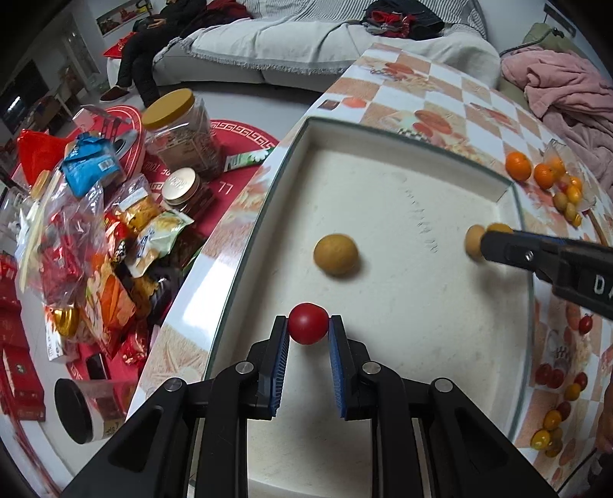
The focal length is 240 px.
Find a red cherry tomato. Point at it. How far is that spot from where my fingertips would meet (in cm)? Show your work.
Where the fingertips would meet: at (308, 323), depth: about 13.1 cm
Red cherry tomato: at (307, 320), depth: about 11.1 cm
Forward = object depth - fingertip depth = 11.1 - 13.1 = -2.0 cm
Right of the fingertips: about 0.0 cm
Down from the fingertips: about -0.6 cm
Distance = sqrt(forward^2 + right^2 + down^2) = sqrt((-2.0)^2 + 0.0^2 + (-0.6)^2) = 2.1 cm
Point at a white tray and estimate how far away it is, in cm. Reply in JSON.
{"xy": [431, 313], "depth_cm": 14.7}
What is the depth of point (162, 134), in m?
0.301
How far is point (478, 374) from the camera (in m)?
0.129
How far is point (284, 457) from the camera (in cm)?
11.6
